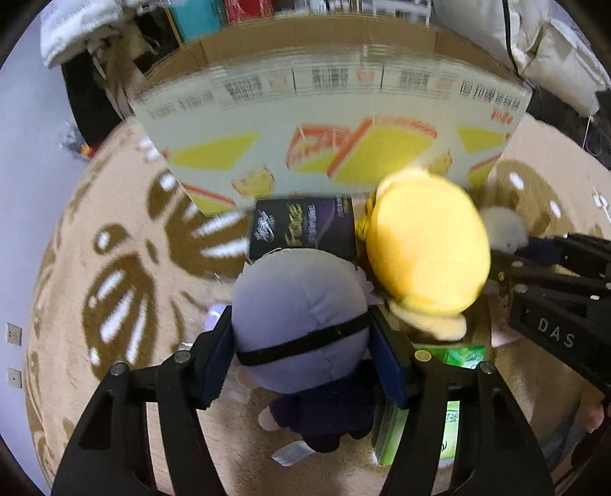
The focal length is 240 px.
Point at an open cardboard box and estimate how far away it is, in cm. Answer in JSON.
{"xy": [328, 130], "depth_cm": 11.2}
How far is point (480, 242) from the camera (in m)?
0.108
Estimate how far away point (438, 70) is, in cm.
7.3
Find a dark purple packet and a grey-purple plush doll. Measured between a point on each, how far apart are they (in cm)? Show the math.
Dark purple packet: pixel (302, 229), depth ≈ 13.8 cm
Grey-purple plush doll: pixel (302, 317), depth ≈ 8.5 cm
Difference in the image plane ≈ 3.7 cm
Depth difference = 13.8 − 8.5 = 5.3 cm
Distance = √(difference in the image plane² + depth difference²) = √(3.7² + 5.3²) = 6.5 cm
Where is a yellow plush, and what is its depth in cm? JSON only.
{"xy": [427, 248], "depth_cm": 11.2}
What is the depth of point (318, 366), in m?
0.082
